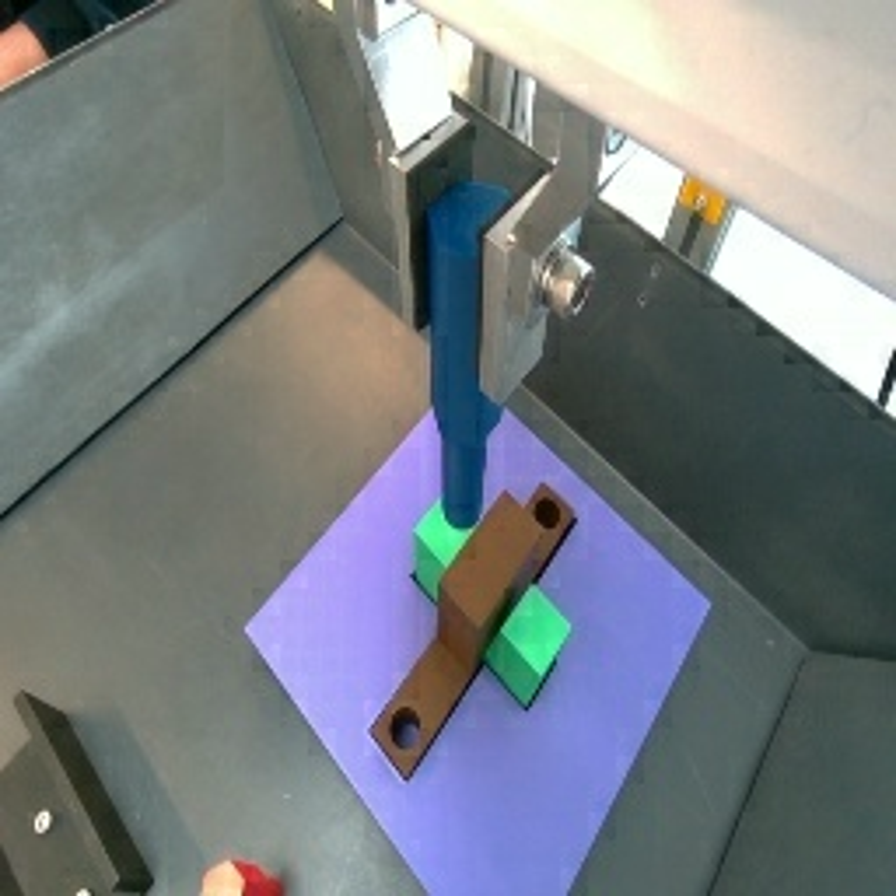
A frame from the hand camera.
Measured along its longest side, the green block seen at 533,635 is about 5.5 centimeters.
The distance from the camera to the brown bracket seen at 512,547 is 31.1 centimeters.
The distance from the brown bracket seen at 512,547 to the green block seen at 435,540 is 5.2 centimeters.
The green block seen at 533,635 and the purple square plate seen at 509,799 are 8.1 centimeters apart.
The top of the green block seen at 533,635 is 10.9 centimeters above the work surface.
